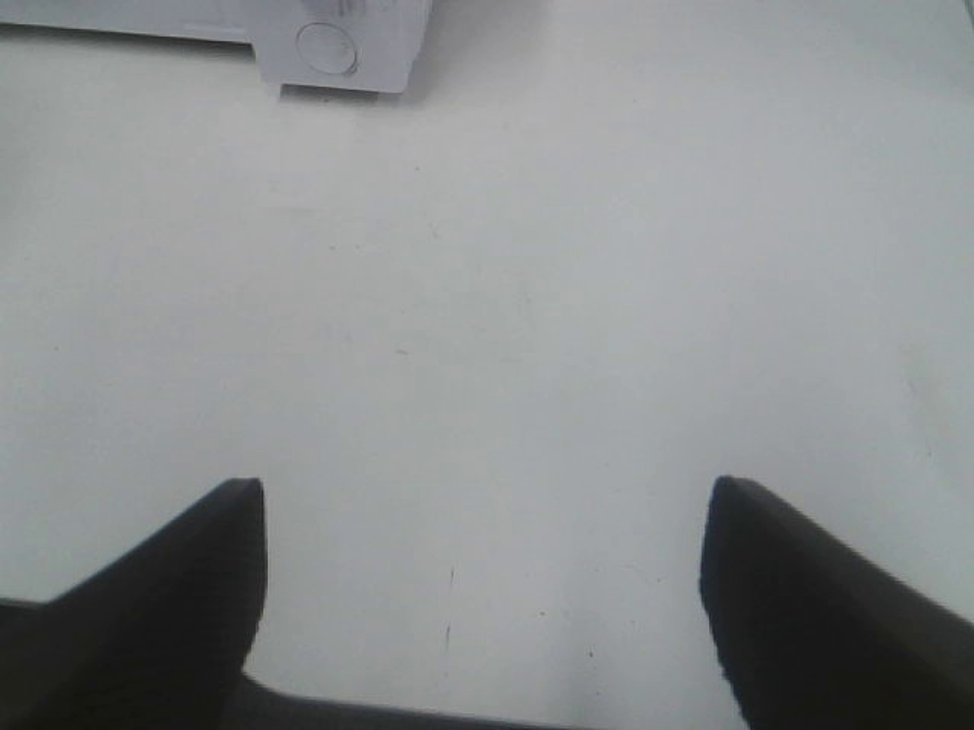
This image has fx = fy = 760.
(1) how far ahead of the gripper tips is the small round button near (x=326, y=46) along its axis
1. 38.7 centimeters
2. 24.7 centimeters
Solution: 1. 38.7 centimeters
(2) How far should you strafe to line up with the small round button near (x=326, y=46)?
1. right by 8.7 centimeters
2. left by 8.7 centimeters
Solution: 2. left by 8.7 centimeters
